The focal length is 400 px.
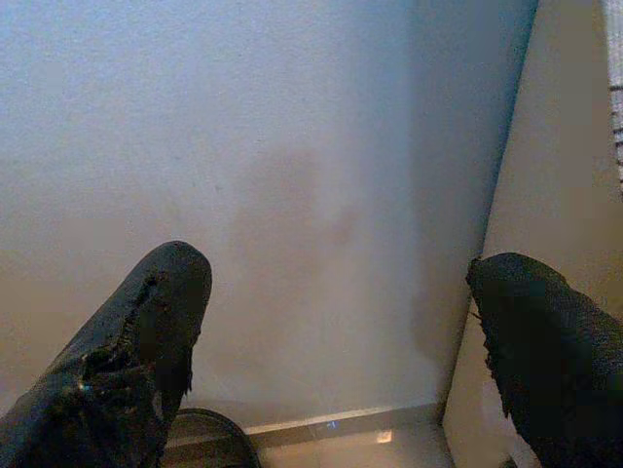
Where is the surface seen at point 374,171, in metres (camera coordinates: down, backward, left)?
(-0.051, -0.344, -0.055)

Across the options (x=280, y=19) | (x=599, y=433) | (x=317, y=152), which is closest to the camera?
(x=599, y=433)

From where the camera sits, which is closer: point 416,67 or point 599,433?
point 599,433

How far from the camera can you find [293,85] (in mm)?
287

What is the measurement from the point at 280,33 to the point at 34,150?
208 mm

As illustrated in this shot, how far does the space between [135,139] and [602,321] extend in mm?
312

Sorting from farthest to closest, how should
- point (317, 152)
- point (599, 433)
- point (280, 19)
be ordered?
1. point (317, 152)
2. point (280, 19)
3. point (599, 433)

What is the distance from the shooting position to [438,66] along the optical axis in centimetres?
28.5

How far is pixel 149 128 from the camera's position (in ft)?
0.977

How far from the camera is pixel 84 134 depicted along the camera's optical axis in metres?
0.295

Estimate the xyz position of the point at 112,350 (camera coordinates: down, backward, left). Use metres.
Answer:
(0.019, -0.063, 0.032)

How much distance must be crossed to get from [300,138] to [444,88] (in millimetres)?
116

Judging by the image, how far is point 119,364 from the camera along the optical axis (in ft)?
0.207

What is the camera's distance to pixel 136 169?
32.1cm

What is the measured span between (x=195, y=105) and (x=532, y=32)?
0.236 m

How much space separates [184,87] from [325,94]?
4.01 inches

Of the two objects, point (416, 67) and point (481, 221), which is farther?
point (481, 221)

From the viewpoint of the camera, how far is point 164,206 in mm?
349

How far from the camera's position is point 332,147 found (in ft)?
1.064

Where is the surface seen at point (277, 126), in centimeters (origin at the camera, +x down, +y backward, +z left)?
(-8.1, -30.8, 2.6)

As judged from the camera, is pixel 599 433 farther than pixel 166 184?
No

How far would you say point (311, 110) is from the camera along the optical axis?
0.988 ft

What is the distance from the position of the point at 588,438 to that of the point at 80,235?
39.6 centimetres
